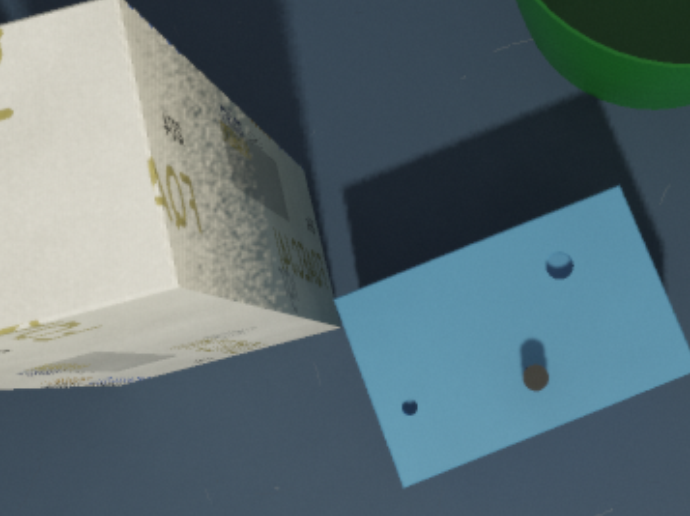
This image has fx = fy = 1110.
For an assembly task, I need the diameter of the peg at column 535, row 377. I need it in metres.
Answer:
0.007
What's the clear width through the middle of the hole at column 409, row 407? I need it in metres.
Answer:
0.005
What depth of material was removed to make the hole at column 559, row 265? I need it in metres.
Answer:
0.006
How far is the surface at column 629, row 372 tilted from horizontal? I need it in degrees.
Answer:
0
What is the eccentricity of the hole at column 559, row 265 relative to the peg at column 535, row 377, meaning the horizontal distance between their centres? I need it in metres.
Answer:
0.033
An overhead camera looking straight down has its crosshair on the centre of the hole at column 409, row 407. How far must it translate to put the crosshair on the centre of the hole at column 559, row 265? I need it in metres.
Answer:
0.060
